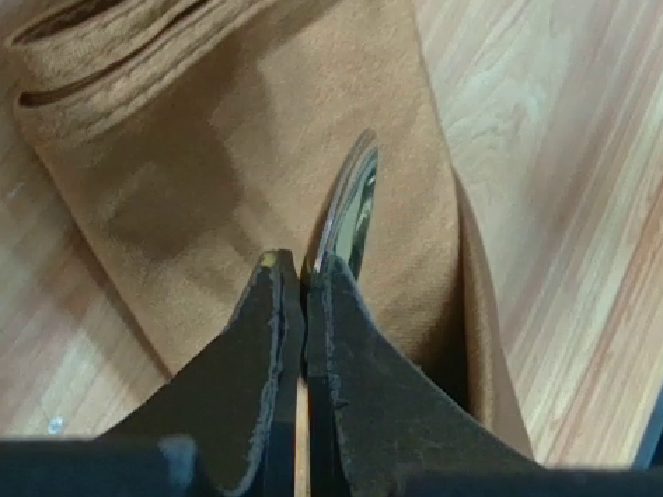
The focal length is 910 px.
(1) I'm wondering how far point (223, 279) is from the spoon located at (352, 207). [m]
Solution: Roughly 0.034 m
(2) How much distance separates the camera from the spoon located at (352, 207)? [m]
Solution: Roughly 0.201 m
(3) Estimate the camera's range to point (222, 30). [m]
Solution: Roughly 0.169 m
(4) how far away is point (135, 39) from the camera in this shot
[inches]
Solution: Roughly 6.1 in
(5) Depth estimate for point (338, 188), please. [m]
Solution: Roughly 0.198 m
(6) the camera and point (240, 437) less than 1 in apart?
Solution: Nope
